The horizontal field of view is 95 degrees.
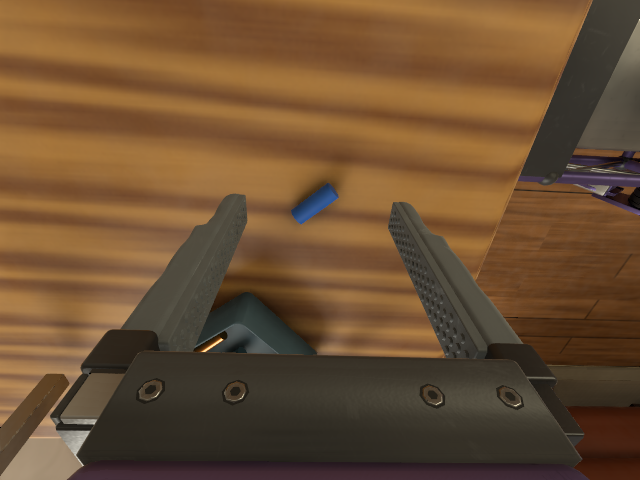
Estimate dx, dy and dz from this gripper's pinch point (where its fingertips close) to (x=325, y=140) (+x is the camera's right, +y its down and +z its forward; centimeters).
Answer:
(0.5, -6.3, 6.7)

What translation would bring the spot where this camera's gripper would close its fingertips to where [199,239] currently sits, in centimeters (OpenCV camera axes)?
(-4.8, 1.6, -5.0)

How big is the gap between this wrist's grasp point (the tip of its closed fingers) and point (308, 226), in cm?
10.7

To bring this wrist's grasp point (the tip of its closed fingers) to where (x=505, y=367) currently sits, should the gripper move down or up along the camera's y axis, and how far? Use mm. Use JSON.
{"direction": "down", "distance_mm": 43}

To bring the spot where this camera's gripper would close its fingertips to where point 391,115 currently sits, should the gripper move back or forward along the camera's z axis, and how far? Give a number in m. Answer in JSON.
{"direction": "forward", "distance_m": 0.059}

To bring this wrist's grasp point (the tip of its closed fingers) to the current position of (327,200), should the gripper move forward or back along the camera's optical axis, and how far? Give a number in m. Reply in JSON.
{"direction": "forward", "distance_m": 0.077}

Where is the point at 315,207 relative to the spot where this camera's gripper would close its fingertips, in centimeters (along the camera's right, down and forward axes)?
(-0.3, -1.1, 8.0)

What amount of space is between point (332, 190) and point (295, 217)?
39mm

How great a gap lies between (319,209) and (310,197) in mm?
13

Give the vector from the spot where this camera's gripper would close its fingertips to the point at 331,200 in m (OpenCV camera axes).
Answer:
(0.010, -0.017, 0.078)

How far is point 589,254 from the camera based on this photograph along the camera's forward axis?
4.455 ft

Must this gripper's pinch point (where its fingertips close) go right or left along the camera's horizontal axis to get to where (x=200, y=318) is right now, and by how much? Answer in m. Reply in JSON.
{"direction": "left", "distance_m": 0.039}

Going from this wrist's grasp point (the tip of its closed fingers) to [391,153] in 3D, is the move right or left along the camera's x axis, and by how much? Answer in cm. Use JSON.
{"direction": "right", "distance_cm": 5.9}

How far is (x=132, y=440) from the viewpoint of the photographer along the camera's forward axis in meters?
0.047

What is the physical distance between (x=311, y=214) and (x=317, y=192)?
1.9cm

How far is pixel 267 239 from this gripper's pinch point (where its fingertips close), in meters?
0.124

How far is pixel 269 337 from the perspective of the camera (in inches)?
11.66

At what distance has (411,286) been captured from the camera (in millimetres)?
314

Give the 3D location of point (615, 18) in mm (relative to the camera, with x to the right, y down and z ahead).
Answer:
(431, -323, 430)

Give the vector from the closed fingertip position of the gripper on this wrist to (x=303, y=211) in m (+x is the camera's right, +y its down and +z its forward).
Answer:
(-0.014, -0.008, 0.082)
